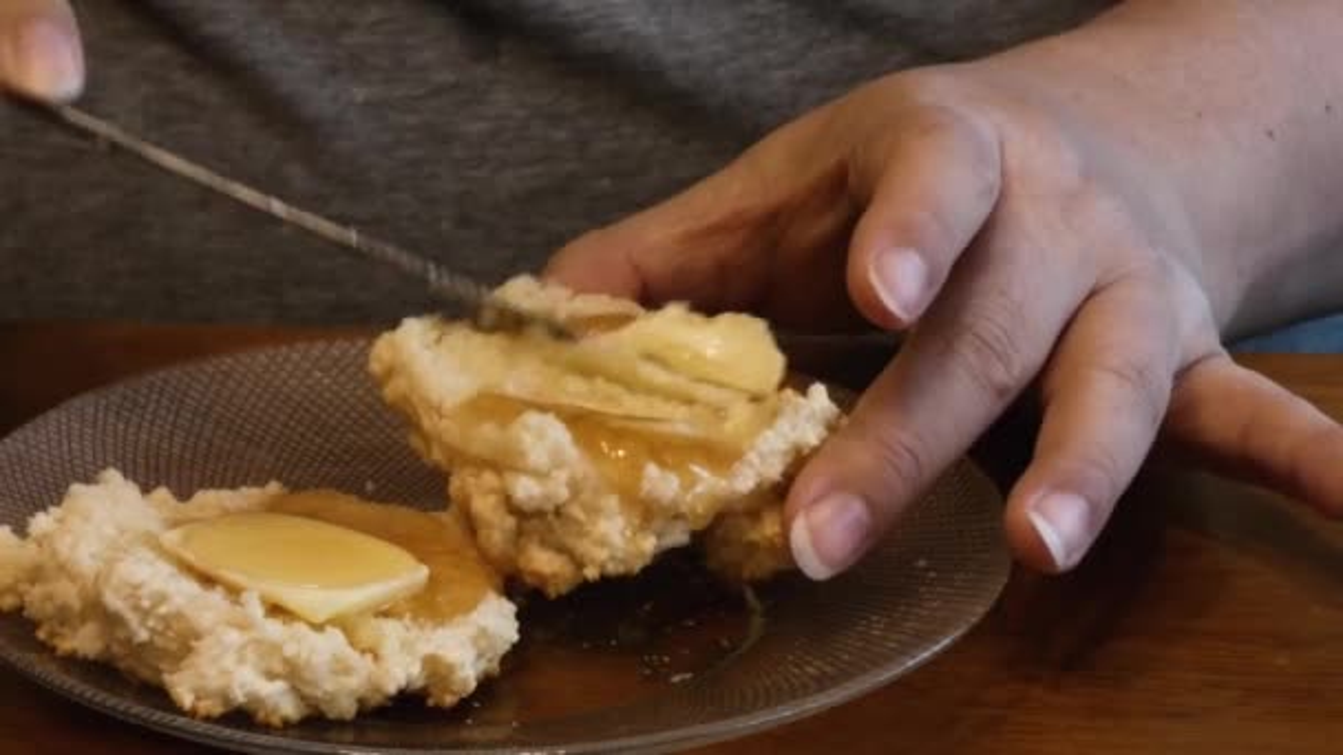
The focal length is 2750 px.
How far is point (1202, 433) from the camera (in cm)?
51.6
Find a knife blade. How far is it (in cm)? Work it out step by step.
Pixel: (325, 228)
Opposite edges: (47, 109), (568, 338)
Apparent span = √((568 − 47)² + (338 − 109)²) = 569 px
Real span ≈ 10.0 cm
Depth = focal length × real span ÷ apparent span = 2750 × 10.0 ÷ 569 = 48.3 cm
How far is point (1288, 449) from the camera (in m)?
0.500
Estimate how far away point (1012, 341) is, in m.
0.493
